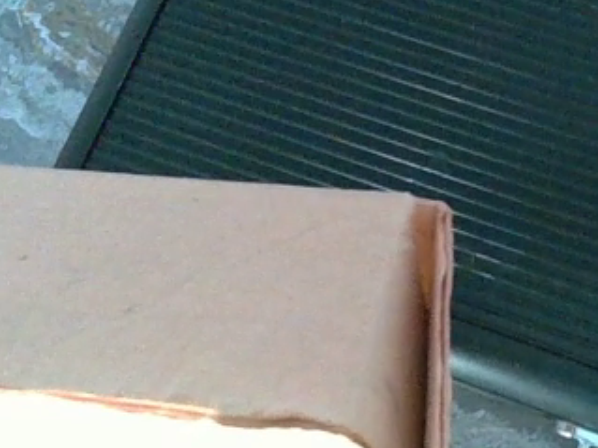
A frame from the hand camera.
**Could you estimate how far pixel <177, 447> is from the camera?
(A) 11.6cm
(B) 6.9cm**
A

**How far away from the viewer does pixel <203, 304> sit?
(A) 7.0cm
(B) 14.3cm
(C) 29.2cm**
A

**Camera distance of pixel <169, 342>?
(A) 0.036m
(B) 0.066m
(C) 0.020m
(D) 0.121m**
B

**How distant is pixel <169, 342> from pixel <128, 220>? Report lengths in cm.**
2.2cm

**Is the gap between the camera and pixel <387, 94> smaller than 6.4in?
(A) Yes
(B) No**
B

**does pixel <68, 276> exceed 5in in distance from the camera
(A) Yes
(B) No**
B

